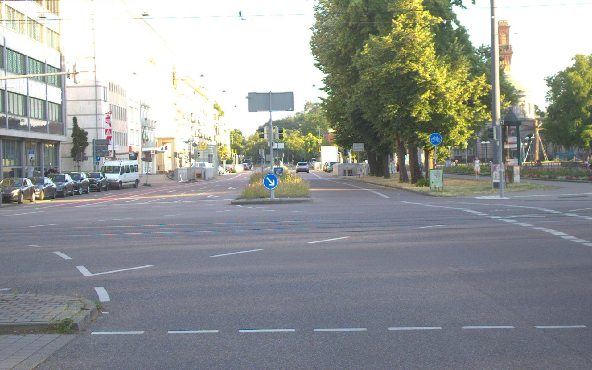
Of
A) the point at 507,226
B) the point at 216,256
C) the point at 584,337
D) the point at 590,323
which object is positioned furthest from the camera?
the point at 507,226

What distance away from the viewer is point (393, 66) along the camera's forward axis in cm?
5970

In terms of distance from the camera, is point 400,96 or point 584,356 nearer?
point 584,356

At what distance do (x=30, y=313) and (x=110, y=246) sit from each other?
29.3 ft

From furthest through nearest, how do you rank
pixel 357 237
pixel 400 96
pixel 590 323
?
pixel 400 96
pixel 357 237
pixel 590 323

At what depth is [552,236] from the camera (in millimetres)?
20187

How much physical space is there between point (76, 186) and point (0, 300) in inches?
2427

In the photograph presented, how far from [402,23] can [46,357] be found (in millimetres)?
60837

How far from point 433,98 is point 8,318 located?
4764 centimetres

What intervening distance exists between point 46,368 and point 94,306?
286cm

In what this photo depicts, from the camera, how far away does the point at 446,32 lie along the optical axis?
2675 inches

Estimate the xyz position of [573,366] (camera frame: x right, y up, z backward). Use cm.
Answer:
(218, -144, -826)

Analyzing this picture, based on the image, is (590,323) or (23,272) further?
(23,272)

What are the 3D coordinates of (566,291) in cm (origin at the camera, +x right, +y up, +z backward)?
(334, -134, -1294)

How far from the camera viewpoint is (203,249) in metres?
18.8

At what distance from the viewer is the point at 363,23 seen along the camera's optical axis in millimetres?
67840

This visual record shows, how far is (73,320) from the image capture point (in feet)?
33.2

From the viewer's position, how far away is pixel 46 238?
23096 mm

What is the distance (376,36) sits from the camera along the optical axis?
227ft

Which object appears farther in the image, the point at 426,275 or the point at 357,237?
the point at 357,237

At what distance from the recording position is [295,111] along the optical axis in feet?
151

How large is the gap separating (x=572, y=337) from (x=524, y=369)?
5.37 feet

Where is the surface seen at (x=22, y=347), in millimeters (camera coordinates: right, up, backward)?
(-2400, -1452, -9318)
